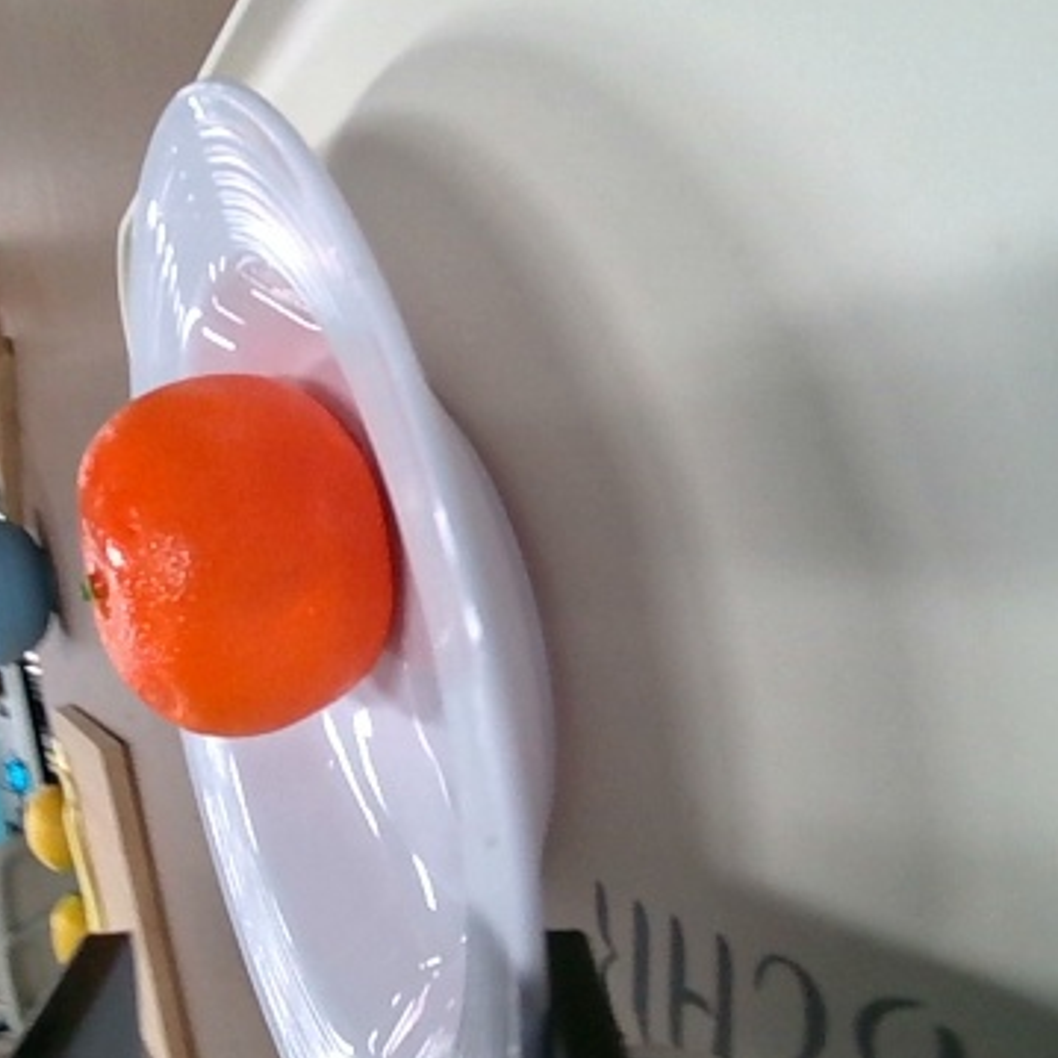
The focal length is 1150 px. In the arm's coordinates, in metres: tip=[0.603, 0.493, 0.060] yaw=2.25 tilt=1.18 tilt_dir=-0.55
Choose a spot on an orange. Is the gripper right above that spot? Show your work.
Orange: pixel (240, 558)
Going straight down, the gripper lands at: (639, 878)
Offset right in the picture ≈ -0.069 m
Offset up in the picture ≈ 0.037 m
Picture right, in the arm's axes = (cos(yaw), sin(yaw)) = (cos(2.25), sin(2.25)) = (-0.628, 0.778)
Picture up, in the arm's axes = (-sin(yaw), cos(yaw)) = (-0.778, -0.628)
Move = offset right × picture right + offset up × picture up = -0.069 × (-0.628, 0.778) + 0.037 × (-0.778, -0.628) = (0.015, -0.077) m
New position = tip + move = (0.603, 0.493) + (0.015, -0.077) = (0.618, 0.416) m
Distance to move = √(0.015² + (-0.077)²) = 0.078 m
Lined up (within 0.02 m)? 0.078 ≥ 0.02, so no
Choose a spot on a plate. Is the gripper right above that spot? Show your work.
Plate: pixel (346, 885)
Going straight down, the gripper lands at: (639, 878)
Offset right in the picture ≈ -0.089 m
Offset up in the picture ≈ -0.064 m
Picture right, in the arm's axes = (cos(yaw), sin(yaw)) = (cos(2.25), sin(2.25)) = (-0.628, 0.778)
Picture up, in the arm's axes = (-sin(yaw), cos(yaw)) = (-0.778, -0.628)
Move = offset right × picture right + offset up × picture up = -0.089 × (-0.628, 0.778) + (-0.064) × (-0.778, -0.628) = (0.106, -0.029) m
New position = tip + move = (0.603, 0.493) + (0.106, -0.029) = (0.709, 0.464) m
Distance to move = √(0.106² + (-0.029)²) = 0.110 m
Lined up (within 0.02 m)? 0.110 ≥ 0.02, so no
